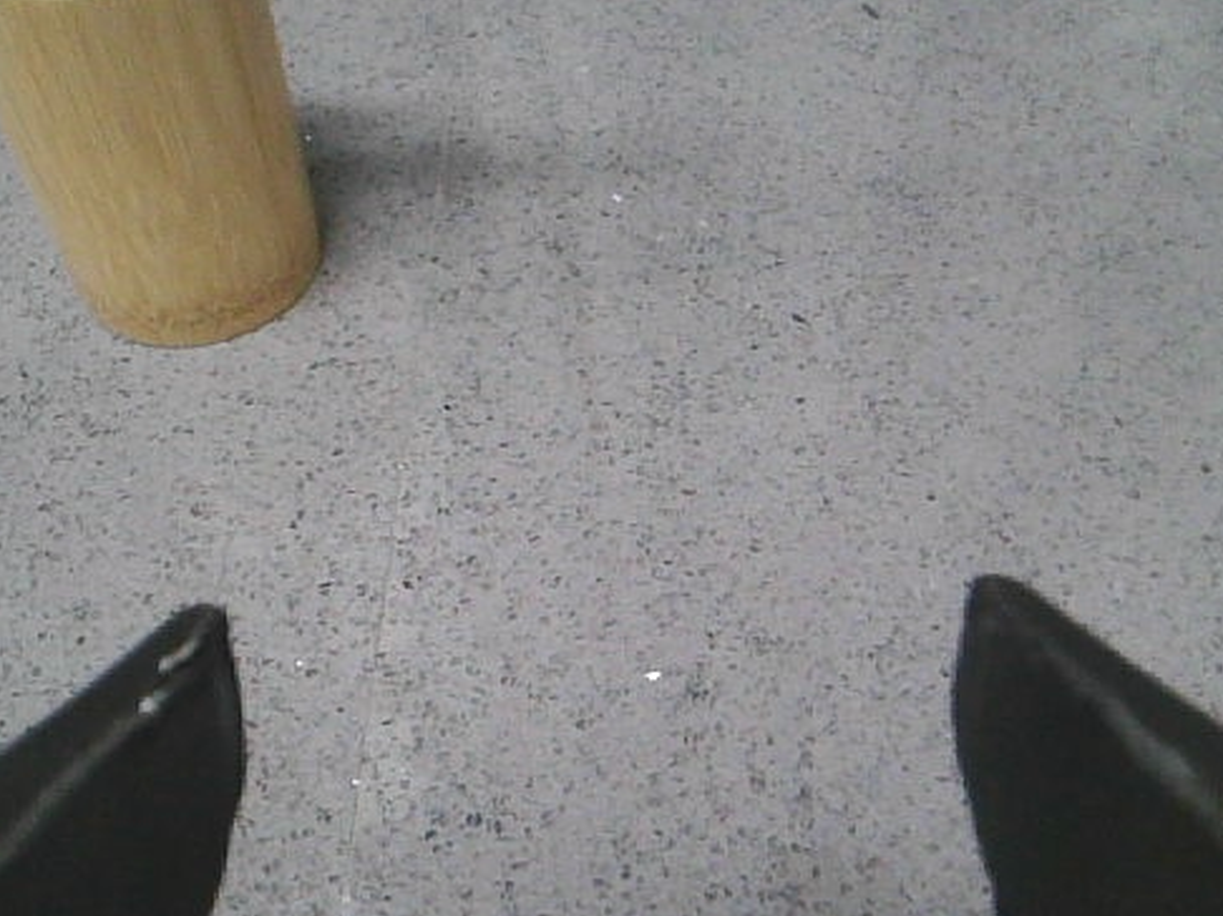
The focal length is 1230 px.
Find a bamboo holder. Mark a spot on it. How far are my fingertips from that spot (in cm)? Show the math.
Where the fingertips would meet: pixel (612, 682), depth: about 11.7 cm
Bamboo holder: pixel (129, 66), depth: about 30.3 cm
Forward = object depth - fingertip depth = 30.3 - 11.7 = 18.6 cm
Right of the fingertips: about -11.7 cm
Down from the fingertips: about -10.1 cm
Distance = sqrt(forward^2 + right^2 + down^2) = sqrt(18.6^2 + (-11.7)^2 + (-10.1)^2) = 24.2 cm
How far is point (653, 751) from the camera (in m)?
0.30
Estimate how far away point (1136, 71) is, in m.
0.48
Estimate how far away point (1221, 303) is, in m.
0.40
